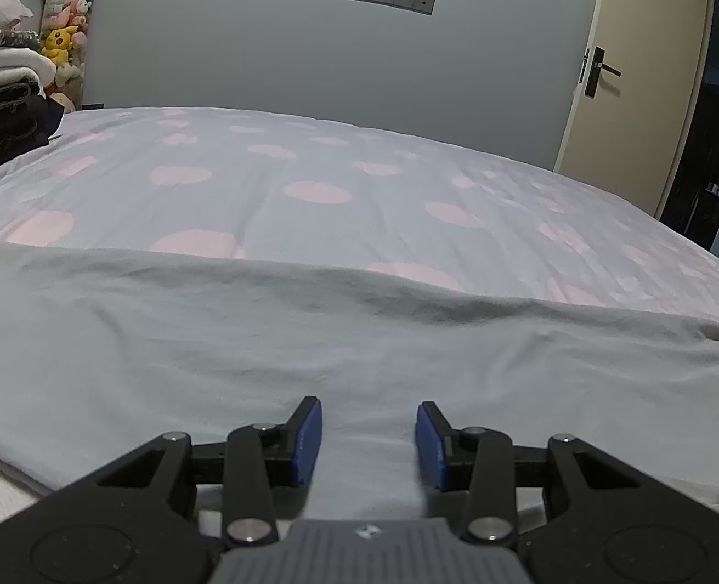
Tell me how far into the scene pixel (475, 79) sits, measured from the camera. In m, please. No need to be exact. Tell me briefly.
Approximately 1.6m.
Figure out the depth difference between pixel (467, 134) and the closer pixel (457, 306)
In m, please. No need to be exact. Tell me briefly.
About 1.5m.
I want to know how far pixel (125, 90) is from the camera. In m, please. No need to be exact. Tell me briefly.
1.5m from the camera.
At what distance from the camera does pixel (544, 41) appear? In m, please. No need to be exact. Tell me briefly.
Depth: 1.5m.
